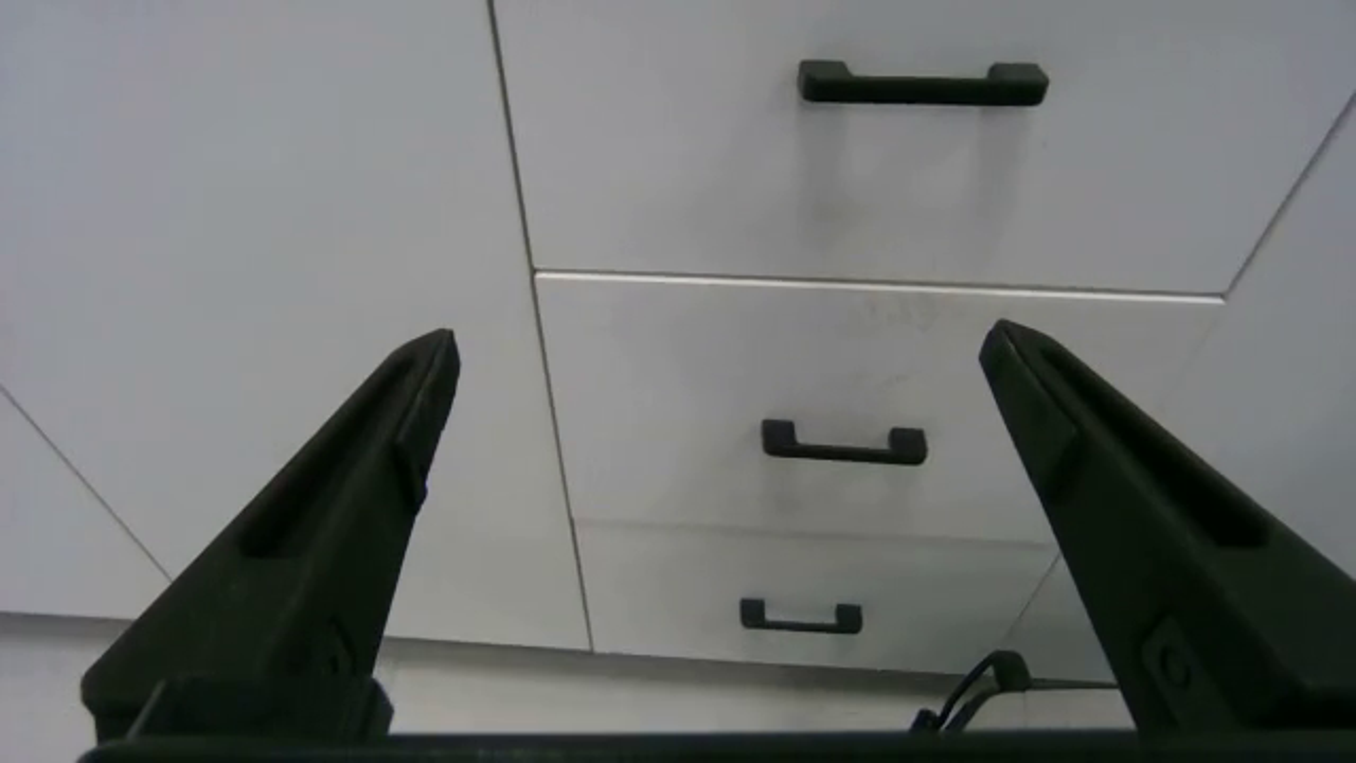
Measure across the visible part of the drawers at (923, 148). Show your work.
Actual size ≈ 36.7 cm
Opposite edges: (520, 148), (1316, 148)
Size in the image = 1316 - 520 = 796 px
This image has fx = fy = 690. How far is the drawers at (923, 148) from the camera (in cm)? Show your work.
Depth = focal length × actual size / size in the image = 690 × 36.7 / 796 = 31.8 cm
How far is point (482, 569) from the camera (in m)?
0.55
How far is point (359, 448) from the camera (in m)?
0.10
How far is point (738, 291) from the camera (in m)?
0.38
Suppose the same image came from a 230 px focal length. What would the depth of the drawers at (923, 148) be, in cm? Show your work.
Depth = focal length × actual size / size in the image = 230 × 36.7 / 796 = 10.6 cm
